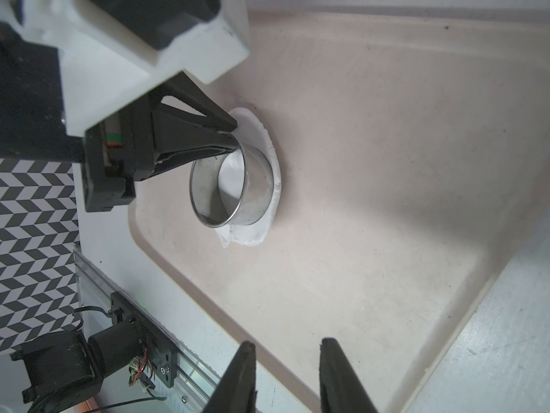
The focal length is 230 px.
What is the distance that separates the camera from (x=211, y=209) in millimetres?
207

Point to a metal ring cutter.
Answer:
(233, 186)

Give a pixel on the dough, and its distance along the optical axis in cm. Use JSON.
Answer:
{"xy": [247, 235], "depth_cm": 20.2}

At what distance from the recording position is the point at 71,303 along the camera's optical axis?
0.616m

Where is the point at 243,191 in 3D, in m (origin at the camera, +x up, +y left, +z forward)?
(0.010, 0.023, 0.168)

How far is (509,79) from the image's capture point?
0.383 feet

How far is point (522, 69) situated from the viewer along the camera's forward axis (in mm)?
114

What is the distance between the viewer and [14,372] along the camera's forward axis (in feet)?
0.841

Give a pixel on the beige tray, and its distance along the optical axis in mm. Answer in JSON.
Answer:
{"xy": [390, 178], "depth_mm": 148}

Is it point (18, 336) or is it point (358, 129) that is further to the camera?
point (18, 336)

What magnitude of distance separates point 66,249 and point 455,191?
773 mm

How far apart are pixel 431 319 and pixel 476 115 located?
0.111 meters

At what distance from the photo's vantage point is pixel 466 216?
131mm

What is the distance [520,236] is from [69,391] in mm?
469

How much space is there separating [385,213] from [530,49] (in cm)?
9.4

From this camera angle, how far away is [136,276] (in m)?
0.367

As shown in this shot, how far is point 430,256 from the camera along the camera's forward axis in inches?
5.59

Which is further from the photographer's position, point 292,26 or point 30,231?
point 30,231

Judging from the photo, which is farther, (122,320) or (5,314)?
(5,314)

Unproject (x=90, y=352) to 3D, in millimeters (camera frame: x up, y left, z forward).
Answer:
(-192, 261, 310)
